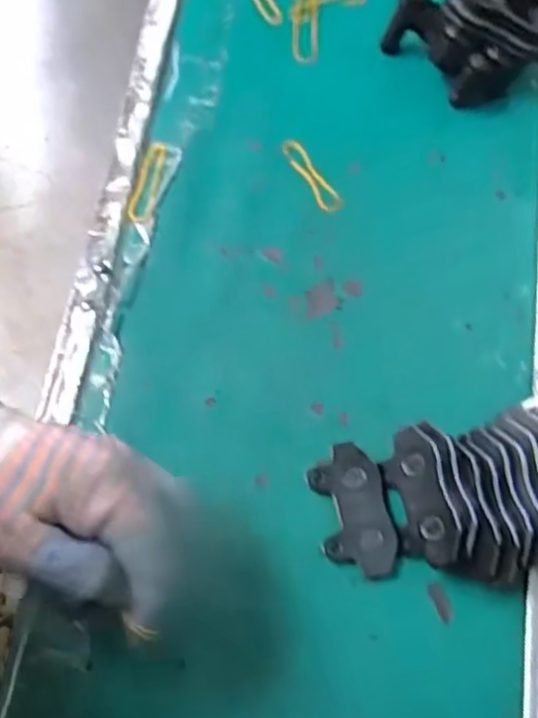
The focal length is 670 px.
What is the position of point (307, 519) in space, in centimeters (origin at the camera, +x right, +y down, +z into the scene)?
(2.0, 8.8, 36.3)

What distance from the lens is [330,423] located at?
0.398 m

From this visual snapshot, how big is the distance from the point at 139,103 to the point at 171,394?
0.212 metres

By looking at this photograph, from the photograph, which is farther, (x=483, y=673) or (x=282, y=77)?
(x=282, y=77)

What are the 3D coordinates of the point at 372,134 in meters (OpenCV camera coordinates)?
(0.066, -0.148, 0.512)

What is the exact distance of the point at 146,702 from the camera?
12.22 inches

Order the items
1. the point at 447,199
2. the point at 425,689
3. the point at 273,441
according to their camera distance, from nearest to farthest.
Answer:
the point at 425,689
the point at 273,441
the point at 447,199

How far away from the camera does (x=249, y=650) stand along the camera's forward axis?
33.2 cm

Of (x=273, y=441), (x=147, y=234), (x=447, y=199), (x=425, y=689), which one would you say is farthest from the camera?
(x=447, y=199)

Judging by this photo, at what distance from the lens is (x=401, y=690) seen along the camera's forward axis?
1.095ft

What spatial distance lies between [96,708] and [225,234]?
0.968 ft

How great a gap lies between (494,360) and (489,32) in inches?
8.64

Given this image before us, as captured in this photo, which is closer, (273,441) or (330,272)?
(273,441)

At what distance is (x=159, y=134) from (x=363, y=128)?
0.462ft

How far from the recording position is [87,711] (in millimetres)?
303

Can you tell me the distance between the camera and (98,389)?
38.4cm

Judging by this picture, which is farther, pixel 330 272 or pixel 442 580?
pixel 330 272

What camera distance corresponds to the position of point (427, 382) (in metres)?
0.421

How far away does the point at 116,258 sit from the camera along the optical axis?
0.427 metres

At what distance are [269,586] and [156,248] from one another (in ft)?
0.731

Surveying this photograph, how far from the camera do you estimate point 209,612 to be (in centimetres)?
33.3

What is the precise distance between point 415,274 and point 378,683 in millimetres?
252

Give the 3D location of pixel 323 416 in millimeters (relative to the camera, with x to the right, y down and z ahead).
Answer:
(30, 35, 400)
